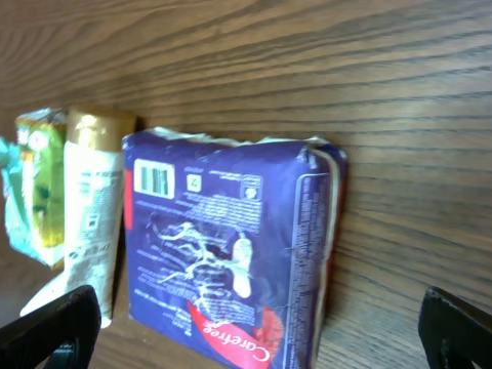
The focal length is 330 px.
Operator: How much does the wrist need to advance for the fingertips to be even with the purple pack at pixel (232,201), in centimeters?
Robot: 7.0 centimeters
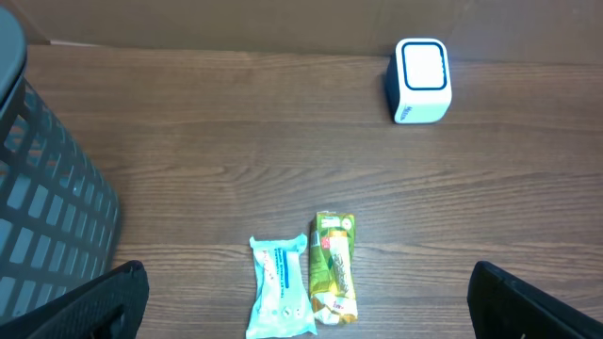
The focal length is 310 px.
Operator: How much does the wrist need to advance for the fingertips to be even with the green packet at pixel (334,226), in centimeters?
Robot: 25.5 centimeters
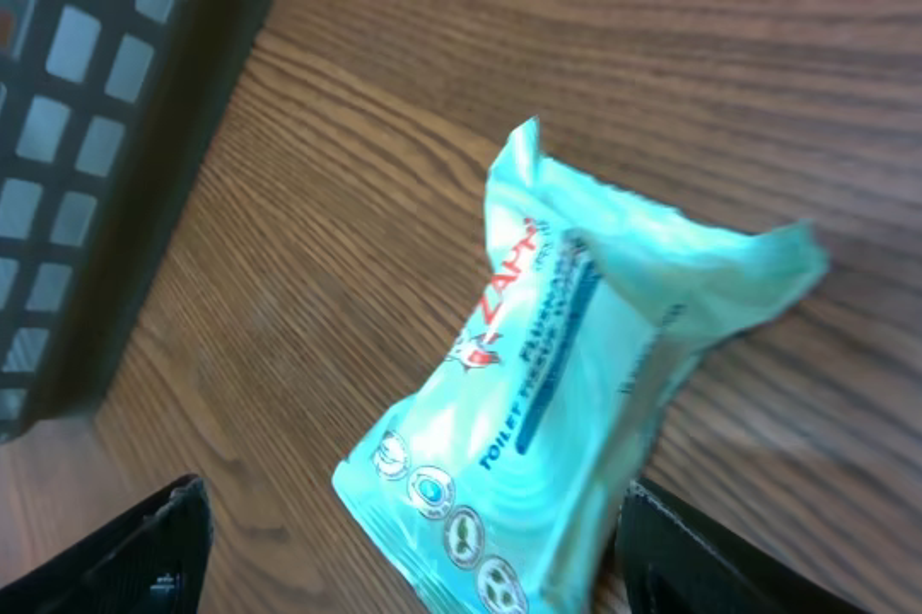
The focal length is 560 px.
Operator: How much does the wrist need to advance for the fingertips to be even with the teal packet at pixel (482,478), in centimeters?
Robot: 3.2 centimeters
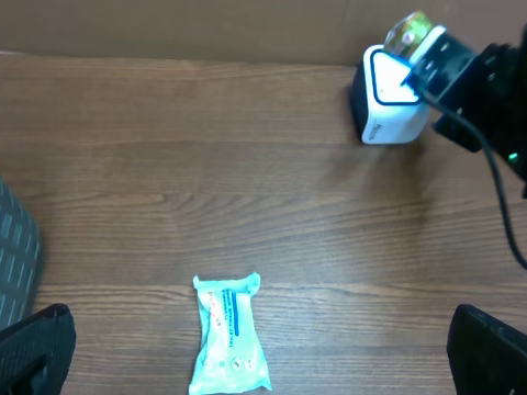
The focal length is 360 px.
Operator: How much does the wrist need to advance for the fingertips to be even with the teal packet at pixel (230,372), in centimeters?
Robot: 17.9 centimeters
